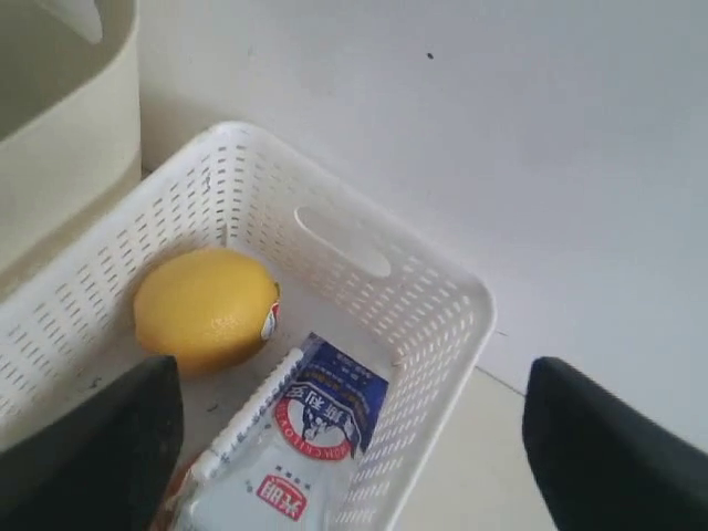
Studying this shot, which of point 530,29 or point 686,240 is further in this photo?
point 686,240

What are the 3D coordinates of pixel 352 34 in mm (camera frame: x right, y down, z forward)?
(0, -67, 175)

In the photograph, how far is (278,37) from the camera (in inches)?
7.58

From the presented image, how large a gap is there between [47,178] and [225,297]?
8.5 cm

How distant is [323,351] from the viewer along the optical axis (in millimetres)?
238

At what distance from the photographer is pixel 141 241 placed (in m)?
0.229

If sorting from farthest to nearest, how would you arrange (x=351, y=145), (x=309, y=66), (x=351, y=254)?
(x=351, y=254) → (x=351, y=145) → (x=309, y=66)

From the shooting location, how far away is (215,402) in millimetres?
261

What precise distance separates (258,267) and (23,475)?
181 mm

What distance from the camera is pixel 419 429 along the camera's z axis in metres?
0.200

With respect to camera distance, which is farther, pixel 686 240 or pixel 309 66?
pixel 309 66

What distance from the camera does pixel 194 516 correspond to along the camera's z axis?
0.177 meters

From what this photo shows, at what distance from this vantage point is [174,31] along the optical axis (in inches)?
8.64

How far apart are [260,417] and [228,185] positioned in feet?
0.375

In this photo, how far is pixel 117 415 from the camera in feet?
0.294

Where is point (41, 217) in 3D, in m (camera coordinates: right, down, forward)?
(-0.104, -0.009, 0.184)

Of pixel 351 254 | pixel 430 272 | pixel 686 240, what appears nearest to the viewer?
pixel 686 240

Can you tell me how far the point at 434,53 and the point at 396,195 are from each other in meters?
0.073

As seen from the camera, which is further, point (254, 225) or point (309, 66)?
point (254, 225)

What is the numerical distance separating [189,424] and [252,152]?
0.422 ft

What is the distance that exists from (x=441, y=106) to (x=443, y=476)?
0.615ft

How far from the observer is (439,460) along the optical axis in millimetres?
277

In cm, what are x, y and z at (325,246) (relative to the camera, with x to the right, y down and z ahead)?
(-1.3, 0.1, 26.5)
